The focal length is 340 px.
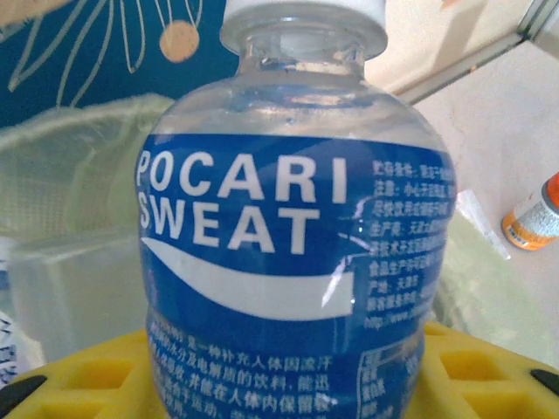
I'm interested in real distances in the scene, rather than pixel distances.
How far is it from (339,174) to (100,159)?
160 mm

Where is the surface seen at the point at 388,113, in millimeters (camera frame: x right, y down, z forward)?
(20, -18, 64)

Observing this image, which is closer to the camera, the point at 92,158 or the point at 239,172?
the point at 239,172

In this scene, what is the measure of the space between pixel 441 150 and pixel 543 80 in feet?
2.110

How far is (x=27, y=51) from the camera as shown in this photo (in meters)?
0.236

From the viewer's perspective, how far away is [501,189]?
0.454 meters

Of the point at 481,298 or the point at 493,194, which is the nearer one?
the point at 481,298

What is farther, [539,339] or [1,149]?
[539,339]

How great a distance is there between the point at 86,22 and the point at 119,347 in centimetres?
25.6

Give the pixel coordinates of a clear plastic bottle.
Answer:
(293, 227)

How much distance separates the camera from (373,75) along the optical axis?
0.487 meters

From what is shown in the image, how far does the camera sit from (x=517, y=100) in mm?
524

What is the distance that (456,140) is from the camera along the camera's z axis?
1.621ft

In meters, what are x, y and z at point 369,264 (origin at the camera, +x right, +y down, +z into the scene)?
(0.014, 0.009, 0.055)

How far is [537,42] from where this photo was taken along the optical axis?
599mm

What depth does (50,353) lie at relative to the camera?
0.339 ft

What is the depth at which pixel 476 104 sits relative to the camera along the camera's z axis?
525mm

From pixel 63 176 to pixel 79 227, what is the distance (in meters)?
0.043
